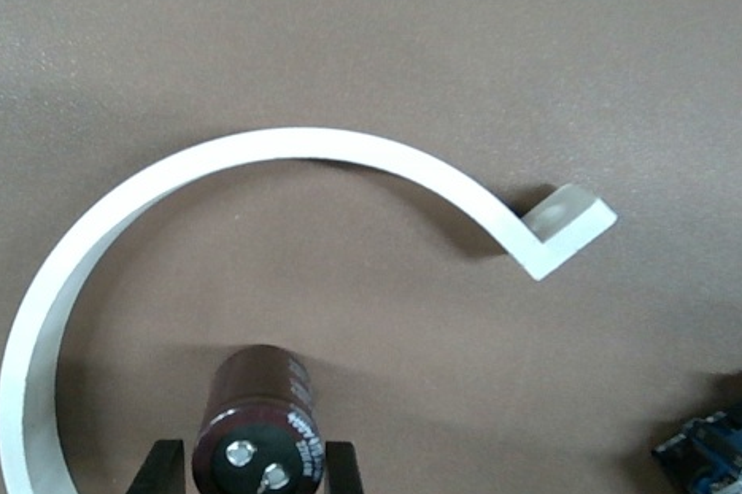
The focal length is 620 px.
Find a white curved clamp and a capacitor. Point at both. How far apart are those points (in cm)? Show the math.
White curved clamp: at (96, 248), depth ≈ 15.8 cm
Capacitor: at (259, 436), depth ≈ 14.1 cm
Difference across the image ≈ 6.1 cm
Depth difference = 15.8 − 14.1 = 1.7 cm
Total distance = √(difference across the image² + depth difference²) = √(6.1² + 1.7²) = 6.3 cm
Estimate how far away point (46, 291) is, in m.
0.154
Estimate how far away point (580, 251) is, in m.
0.180
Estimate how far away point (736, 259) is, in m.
0.182
